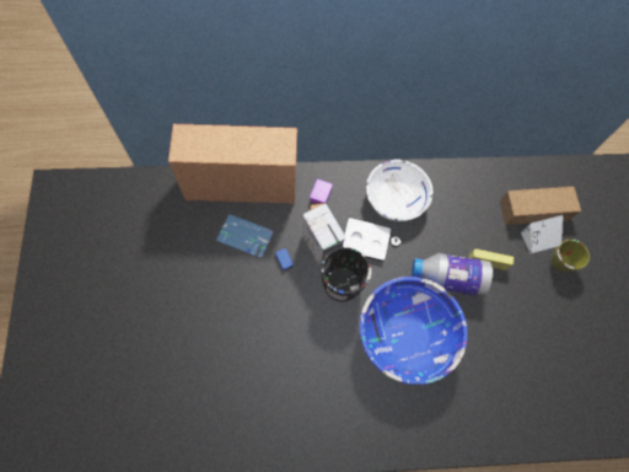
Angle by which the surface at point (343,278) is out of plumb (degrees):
90
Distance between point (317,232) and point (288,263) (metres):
0.10
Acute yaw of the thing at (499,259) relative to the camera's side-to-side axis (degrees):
12
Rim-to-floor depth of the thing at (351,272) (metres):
0.08
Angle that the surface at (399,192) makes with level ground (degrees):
0
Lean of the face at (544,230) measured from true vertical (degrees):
44
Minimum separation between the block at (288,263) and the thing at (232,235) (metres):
0.02
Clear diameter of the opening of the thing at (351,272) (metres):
0.07
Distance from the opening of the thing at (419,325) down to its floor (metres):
0.06
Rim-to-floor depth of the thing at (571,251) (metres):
0.04
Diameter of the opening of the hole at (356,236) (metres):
0.02
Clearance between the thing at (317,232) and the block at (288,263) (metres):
0.04
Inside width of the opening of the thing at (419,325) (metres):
0.16
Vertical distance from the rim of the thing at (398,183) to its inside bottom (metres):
0.04
